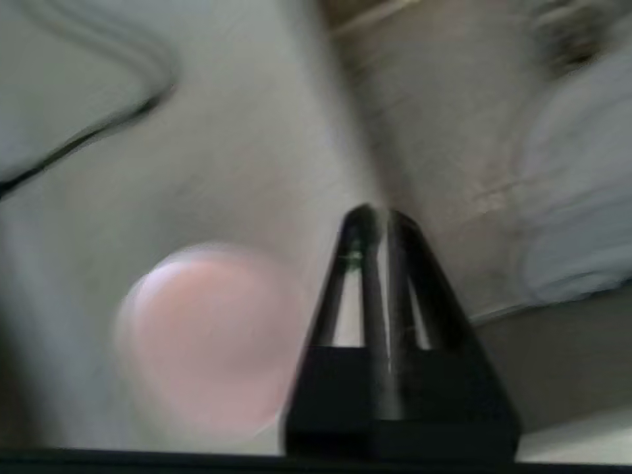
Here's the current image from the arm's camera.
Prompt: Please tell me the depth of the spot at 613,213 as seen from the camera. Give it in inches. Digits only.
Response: 18.7

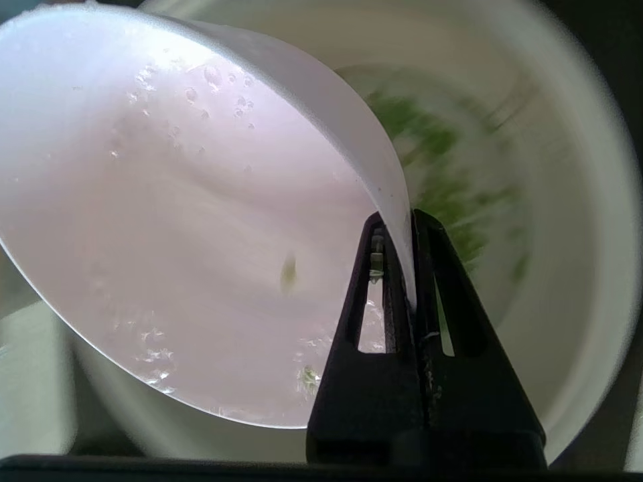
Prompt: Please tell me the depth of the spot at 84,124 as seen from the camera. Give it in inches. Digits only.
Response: 5.7

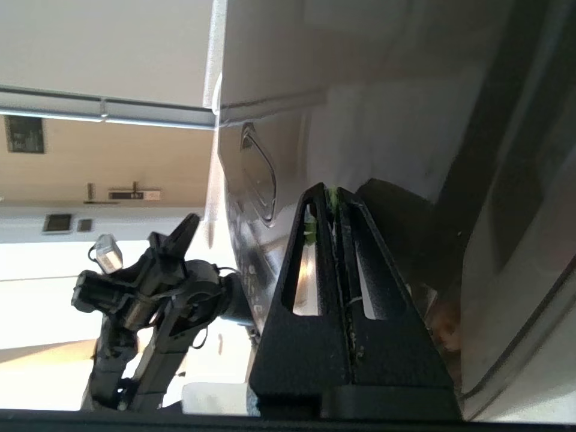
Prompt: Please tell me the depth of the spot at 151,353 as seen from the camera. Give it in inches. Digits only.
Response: 25.2

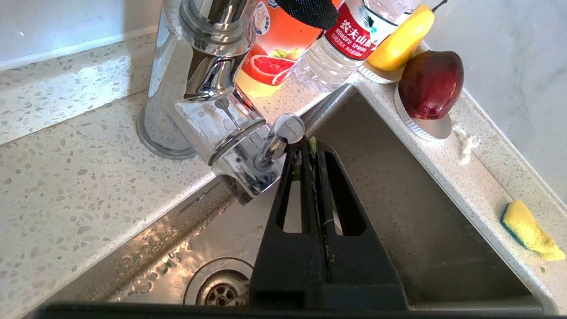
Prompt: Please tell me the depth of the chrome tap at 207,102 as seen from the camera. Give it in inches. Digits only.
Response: 6.7

